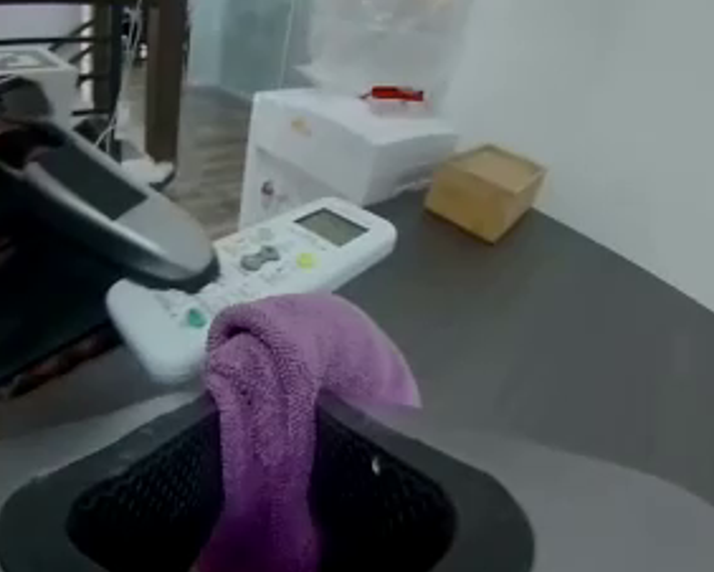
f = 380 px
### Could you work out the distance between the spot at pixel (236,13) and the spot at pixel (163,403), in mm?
4766 mm

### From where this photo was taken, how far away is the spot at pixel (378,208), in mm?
545 mm

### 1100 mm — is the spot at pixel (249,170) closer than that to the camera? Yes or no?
yes

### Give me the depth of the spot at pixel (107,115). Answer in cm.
149.7 cm

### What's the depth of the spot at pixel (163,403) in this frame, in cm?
9.2 cm

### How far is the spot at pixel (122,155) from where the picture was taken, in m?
1.738 m

